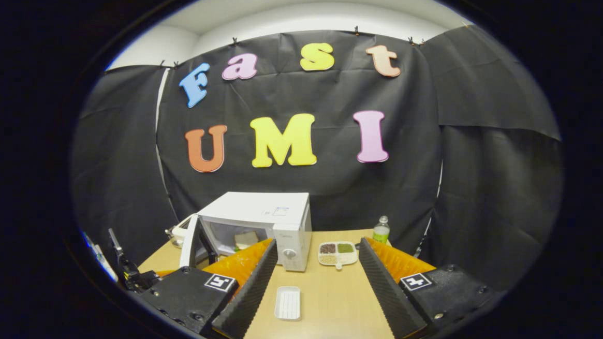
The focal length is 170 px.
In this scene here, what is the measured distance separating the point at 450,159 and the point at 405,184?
31.9 cm

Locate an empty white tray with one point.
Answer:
[288,302]

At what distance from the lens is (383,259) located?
93 millimetres

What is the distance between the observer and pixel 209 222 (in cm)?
54.8

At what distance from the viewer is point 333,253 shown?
23.68 inches

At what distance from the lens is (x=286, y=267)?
1.678ft

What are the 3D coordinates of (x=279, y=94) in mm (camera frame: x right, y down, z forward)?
(-126, -472, 830)

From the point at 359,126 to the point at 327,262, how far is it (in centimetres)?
74.0

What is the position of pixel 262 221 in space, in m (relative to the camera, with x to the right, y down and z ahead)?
(-0.128, 0.188, 0.497)

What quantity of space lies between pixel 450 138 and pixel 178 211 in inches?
76.21

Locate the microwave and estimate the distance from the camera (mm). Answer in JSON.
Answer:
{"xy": [269, 209], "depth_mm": 596}

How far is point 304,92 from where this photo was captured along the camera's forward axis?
0.813 meters

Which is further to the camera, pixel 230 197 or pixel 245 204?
pixel 230 197

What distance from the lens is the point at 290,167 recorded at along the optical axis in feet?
2.942

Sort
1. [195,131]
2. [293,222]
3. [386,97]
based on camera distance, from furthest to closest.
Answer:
1. [195,131]
2. [386,97]
3. [293,222]

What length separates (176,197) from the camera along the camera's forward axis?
39.90 inches

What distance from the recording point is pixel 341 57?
0.722 metres

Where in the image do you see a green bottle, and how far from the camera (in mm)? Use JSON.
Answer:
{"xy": [381, 230], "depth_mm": 511}

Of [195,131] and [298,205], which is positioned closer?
[298,205]

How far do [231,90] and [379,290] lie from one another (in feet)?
3.566
